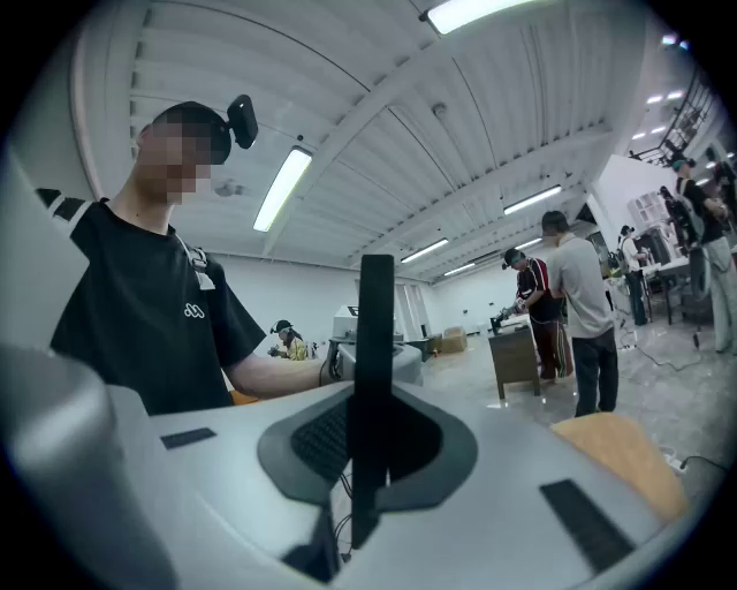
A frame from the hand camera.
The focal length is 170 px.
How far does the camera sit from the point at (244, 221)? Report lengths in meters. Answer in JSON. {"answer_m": 2.0}
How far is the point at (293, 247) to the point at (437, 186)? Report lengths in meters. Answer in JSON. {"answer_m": 2.6}
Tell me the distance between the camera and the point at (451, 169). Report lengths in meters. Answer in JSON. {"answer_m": 1.9}
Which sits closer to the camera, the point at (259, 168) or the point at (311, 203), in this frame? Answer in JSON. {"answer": "point at (259, 168)"}
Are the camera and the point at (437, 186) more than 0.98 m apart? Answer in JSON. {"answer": true}
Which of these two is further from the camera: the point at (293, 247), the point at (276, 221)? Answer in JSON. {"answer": "point at (293, 247)"}
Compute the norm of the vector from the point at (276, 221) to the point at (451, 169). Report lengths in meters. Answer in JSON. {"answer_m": 2.5}
